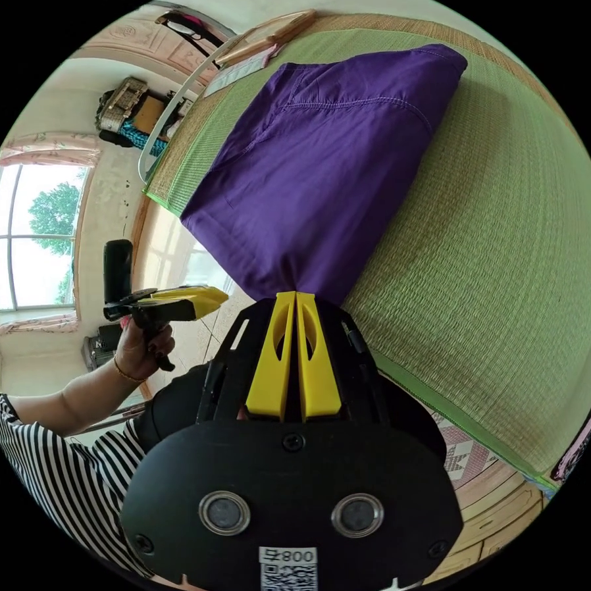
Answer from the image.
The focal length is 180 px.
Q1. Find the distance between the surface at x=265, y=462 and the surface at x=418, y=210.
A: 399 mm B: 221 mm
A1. B: 221 mm

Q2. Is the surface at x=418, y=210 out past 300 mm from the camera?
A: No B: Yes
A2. A: No

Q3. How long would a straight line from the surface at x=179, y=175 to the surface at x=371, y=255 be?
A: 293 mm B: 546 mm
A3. B: 546 mm

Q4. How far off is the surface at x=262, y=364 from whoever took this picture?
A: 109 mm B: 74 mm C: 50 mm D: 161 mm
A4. B: 74 mm

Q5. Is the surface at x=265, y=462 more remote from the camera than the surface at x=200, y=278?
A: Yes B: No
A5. B: No

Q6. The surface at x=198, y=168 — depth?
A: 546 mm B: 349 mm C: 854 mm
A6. B: 349 mm

